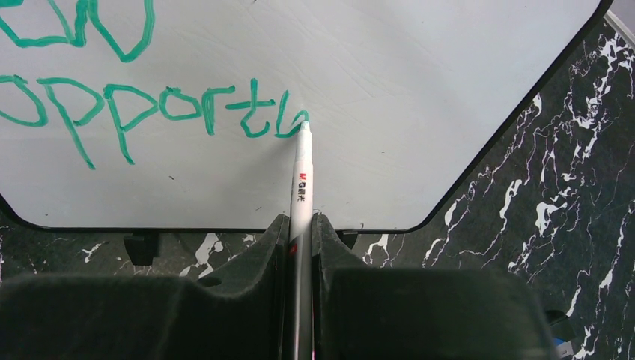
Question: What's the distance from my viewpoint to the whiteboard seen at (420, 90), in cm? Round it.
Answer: 17 centimetres

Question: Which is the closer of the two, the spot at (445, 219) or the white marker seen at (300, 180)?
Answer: The white marker seen at (300, 180)

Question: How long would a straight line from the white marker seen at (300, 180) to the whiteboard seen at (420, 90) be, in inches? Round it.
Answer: 3 inches

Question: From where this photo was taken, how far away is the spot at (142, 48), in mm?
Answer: 136 millimetres

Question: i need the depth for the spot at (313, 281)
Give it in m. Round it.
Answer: 0.11 metres

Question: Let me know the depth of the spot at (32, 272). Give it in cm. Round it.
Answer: 23 centimetres

